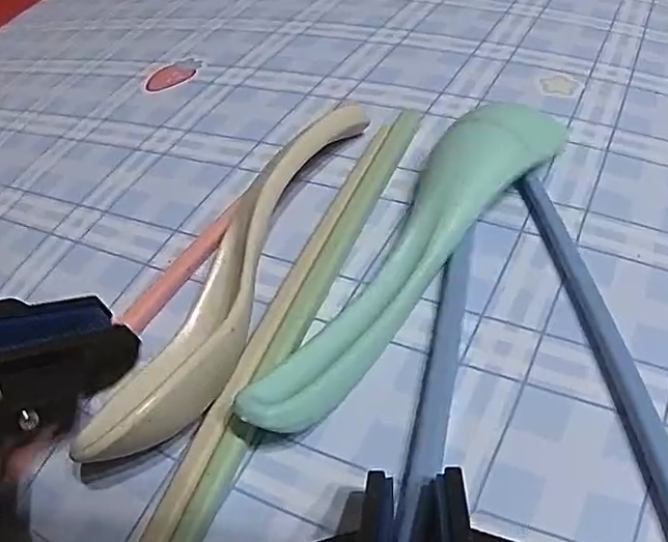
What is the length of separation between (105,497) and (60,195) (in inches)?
5.32

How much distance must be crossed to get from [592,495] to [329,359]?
0.068 metres

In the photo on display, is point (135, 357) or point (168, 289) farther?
point (168, 289)

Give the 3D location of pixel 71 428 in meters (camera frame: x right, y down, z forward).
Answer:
(-0.070, 0.040, 0.155)

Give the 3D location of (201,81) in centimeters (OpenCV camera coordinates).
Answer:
(-6.1, -8.6, 27.6)

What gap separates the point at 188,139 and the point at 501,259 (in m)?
0.134

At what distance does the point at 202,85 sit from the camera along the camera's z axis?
0.273 meters

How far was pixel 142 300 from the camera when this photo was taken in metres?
0.183

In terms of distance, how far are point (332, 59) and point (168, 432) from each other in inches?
7.30

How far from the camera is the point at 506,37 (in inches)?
10.54

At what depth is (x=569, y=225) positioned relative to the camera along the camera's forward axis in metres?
0.178

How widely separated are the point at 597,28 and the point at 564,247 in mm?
159

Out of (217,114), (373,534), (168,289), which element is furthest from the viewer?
(217,114)

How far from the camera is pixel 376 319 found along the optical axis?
6.24 inches

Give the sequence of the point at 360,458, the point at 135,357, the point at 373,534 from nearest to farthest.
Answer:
1. the point at 373,534
2. the point at 360,458
3. the point at 135,357

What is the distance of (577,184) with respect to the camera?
19.0 cm

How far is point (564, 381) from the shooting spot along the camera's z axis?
14.2 cm

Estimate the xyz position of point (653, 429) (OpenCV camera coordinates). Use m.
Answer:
(0.070, 0.035, 0.125)

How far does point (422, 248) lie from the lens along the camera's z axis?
0.556 feet

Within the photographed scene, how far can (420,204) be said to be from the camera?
0.584ft

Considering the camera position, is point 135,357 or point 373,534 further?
point 135,357

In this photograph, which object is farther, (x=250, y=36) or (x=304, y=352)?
(x=250, y=36)

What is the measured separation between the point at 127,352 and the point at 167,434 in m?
0.026
